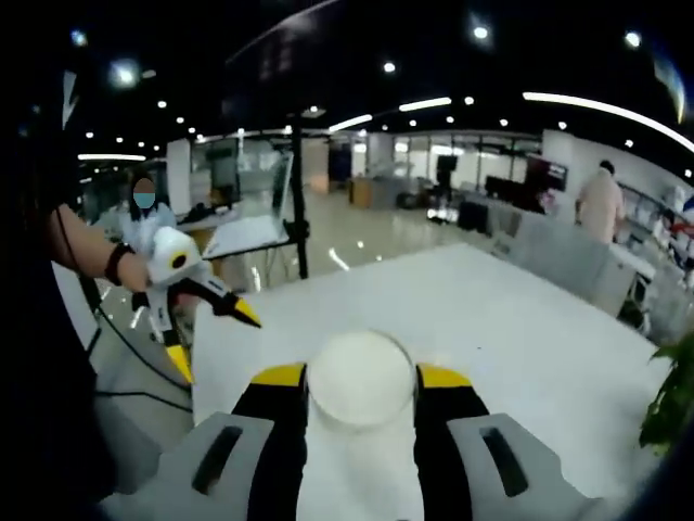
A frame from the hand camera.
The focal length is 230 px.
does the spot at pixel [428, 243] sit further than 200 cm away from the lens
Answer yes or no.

Yes

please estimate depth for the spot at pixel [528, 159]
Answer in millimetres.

Approx. 2010 mm

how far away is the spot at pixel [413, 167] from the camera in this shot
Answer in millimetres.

Approx. 4932 mm

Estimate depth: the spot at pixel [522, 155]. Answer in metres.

Approx. 3.652 m

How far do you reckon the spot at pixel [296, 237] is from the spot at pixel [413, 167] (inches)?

Approx. 192.9 in

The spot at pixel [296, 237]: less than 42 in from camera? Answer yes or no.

Yes

